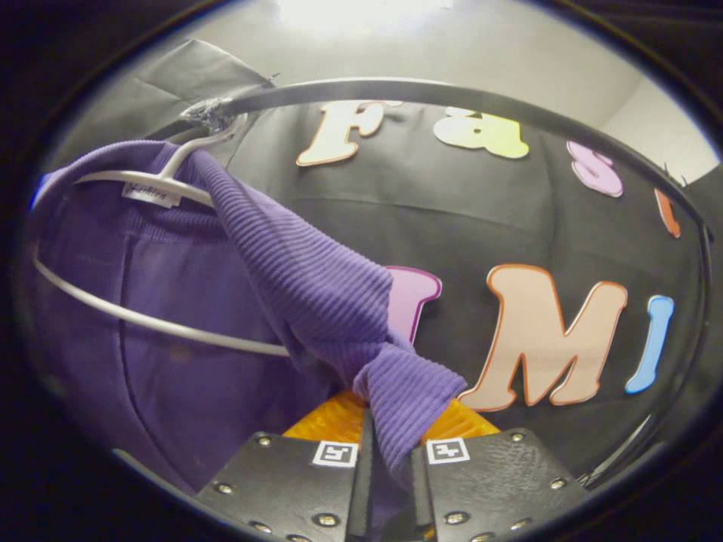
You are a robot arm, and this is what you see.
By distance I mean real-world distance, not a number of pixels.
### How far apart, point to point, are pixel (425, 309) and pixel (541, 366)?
251 millimetres

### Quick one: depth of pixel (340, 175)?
527 millimetres

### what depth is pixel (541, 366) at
304 millimetres

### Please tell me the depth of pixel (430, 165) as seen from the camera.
467 millimetres

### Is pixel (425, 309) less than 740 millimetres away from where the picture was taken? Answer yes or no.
yes

